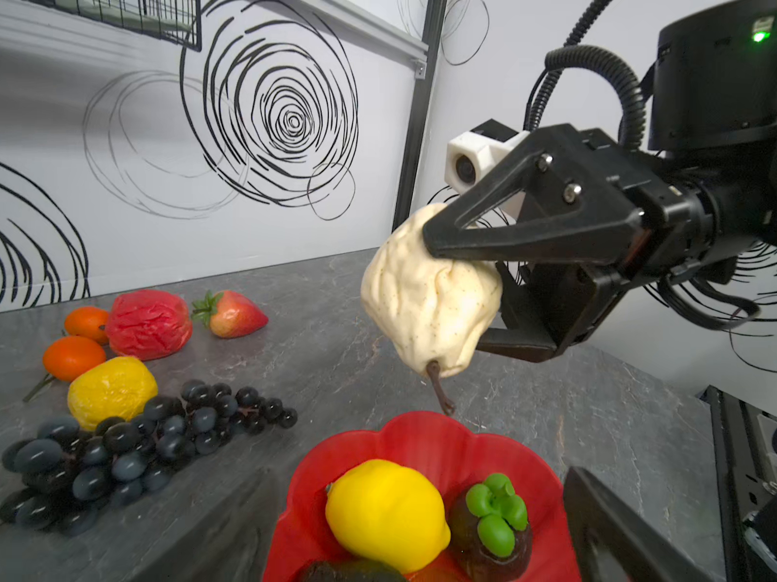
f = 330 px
My fingers vs the yellow lemon seen at (385, 510): how far apart, left to right? Tell me briefly.
Answer: I'd say 2.4 cm to the left.
what sideways move puts the gripper in line with the red flower-shaped fruit bowl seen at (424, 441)? Tell me briefly.
Answer: 0.1 cm to the right, more or less.
In this wrist-cam shot, is the strawberry on the left or the right side of the fingers? Tell me briefly.
Answer: Easy: left.
From where this photo was taken, how far away is the red flower-shaped fruit bowl? Tell me briefly.
Answer: Approximately 29.6 cm.
